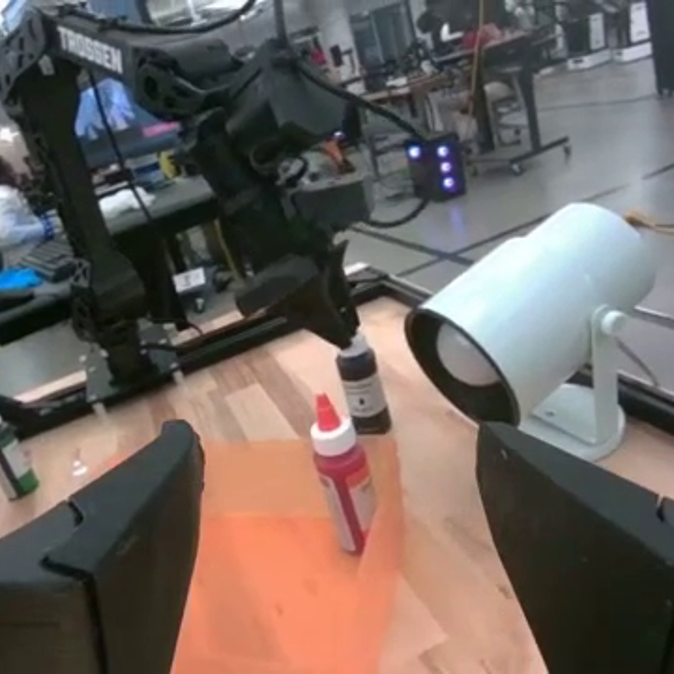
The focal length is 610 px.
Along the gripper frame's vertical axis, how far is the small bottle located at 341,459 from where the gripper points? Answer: Down: 15.5 centimetres
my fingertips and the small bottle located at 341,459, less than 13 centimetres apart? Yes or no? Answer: No
